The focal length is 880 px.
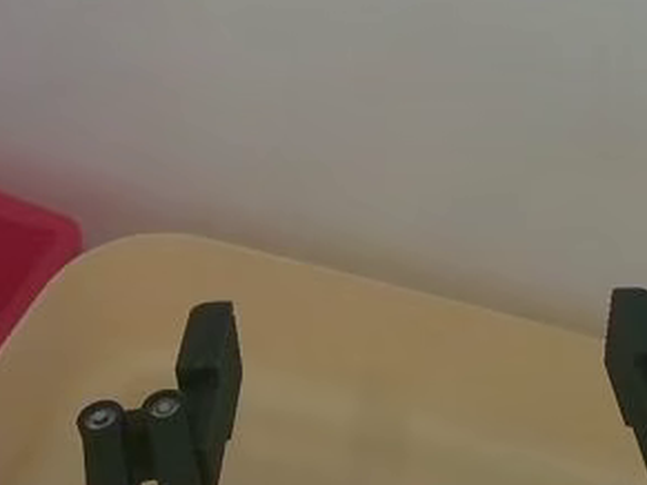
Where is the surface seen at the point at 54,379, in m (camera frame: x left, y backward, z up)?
(0.112, -0.381, -0.056)

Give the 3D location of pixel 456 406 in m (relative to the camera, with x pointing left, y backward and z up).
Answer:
(-0.062, -0.408, -0.075)

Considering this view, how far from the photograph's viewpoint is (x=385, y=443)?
1.354ft

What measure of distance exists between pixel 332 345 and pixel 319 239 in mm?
51

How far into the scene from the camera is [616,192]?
35.3 cm

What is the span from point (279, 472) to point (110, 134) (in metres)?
0.172

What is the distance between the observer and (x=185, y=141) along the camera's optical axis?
40.2 centimetres

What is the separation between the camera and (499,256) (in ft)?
1.293

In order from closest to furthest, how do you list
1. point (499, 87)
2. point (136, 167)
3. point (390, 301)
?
point (499, 87) < point (390, 301) < point (136, 167)

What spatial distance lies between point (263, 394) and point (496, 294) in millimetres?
119

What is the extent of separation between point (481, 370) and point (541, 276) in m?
0.050

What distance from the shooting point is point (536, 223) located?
1.229 ft

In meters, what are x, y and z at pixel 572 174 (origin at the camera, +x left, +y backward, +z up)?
(-0.103, -0.353, 0.028)

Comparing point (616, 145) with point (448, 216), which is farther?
point (448, 216)

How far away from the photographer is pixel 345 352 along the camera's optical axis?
40.2 cm

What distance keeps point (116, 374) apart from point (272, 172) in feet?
0.381

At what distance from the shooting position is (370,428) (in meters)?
0.417

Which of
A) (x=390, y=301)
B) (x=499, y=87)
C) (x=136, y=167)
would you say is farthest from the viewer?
(x=136, y=167)

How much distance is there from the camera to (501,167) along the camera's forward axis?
0.361 metres

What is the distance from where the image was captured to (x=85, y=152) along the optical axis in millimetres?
423

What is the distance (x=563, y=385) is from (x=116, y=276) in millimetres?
200

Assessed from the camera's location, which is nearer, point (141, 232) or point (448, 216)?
point (448, 216)
